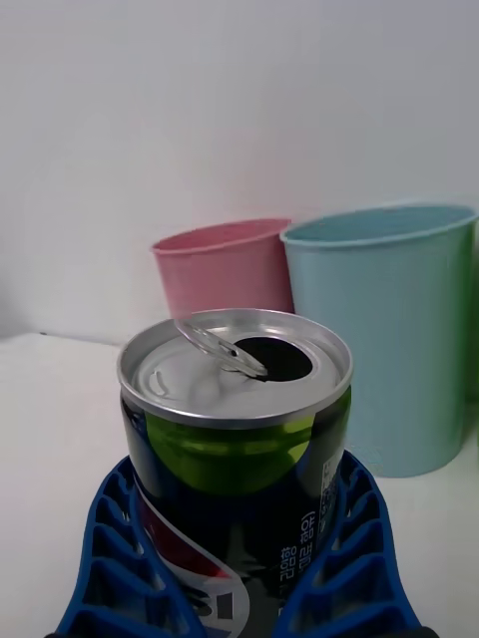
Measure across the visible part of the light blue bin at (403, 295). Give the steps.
Real size ~ 26.5 cm
Edge pixels: (379, 208), (379, 475)
Size in pixels = 475 - 208 = 267 px
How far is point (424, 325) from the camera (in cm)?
30.3
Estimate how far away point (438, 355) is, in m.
0.316
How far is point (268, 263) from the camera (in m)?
0.385
